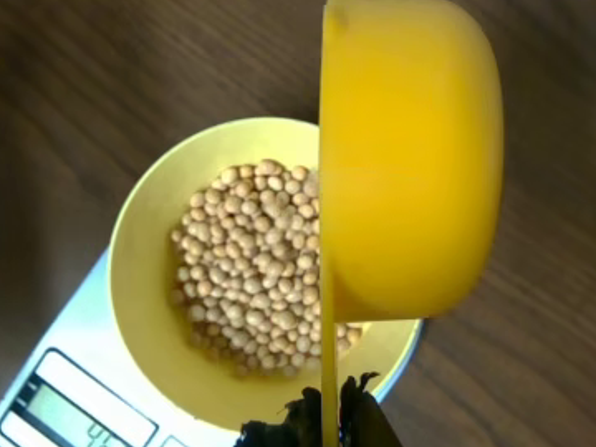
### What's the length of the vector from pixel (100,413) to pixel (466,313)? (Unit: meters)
About 0.191 m, straight-line.

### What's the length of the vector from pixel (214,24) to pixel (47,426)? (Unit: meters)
About 0.224 m, straight-line.

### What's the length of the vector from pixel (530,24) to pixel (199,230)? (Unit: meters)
About 0.207 m, straight-line.

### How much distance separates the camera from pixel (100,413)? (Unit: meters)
0.263 m from the camera.

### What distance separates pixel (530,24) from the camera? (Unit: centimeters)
Estimated at 28.6 cm.

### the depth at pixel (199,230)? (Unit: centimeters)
23.2 cm.

